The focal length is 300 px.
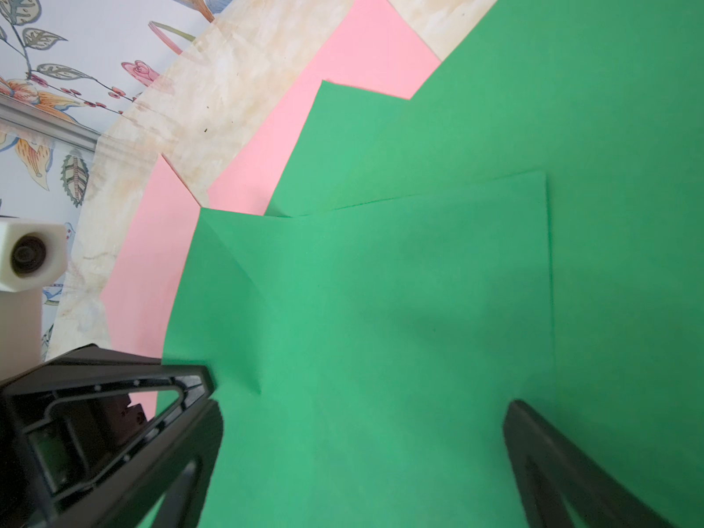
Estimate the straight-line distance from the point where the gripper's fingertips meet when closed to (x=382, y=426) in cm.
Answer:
2.8

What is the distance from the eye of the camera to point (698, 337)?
7.3 centimetres

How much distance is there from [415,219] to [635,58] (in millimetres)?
85

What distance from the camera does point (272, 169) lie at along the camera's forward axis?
20.4 centimetres

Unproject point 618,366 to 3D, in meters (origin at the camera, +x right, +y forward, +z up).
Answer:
(0.075, 0.081, -0.027)

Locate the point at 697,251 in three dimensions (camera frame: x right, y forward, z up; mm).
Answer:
(92, 75, 3)

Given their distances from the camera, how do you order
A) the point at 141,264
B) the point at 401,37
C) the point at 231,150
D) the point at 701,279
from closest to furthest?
the point at 701,279 < the point at 401,37 < the point at 231,150 < the point at 141,264

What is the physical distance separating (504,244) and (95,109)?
683 mm

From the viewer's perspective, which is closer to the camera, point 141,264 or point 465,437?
point 465,437

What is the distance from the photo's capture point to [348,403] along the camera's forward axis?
130 mm

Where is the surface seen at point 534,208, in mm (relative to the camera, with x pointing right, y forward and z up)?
(63, 99, 18)

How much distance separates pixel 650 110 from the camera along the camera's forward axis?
85mm

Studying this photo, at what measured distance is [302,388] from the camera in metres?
0.148

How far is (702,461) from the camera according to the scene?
7.0 cm

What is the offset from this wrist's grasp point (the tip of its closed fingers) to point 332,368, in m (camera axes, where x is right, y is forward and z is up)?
(-0.013, 0.042, 0.003)

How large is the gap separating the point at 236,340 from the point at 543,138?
0.164 meters

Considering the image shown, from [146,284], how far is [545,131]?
0.346 m

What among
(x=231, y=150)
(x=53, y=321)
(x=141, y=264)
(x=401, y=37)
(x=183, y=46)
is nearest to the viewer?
(x=401, y=37)

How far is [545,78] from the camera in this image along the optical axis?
0.105 m

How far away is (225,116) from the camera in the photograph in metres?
0.262

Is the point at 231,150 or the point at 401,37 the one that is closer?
the point at 401,37

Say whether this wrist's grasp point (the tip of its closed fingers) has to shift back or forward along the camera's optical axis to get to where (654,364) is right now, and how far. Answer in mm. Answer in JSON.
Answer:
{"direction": "back", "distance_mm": 20}

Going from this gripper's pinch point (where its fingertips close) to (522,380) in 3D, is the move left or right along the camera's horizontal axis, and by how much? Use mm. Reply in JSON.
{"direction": "right", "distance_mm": 51}

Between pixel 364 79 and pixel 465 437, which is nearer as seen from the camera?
pixel 465 437

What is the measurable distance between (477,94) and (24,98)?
726mm

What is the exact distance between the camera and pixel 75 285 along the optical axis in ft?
1.593

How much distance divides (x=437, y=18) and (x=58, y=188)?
72.5 centimetres
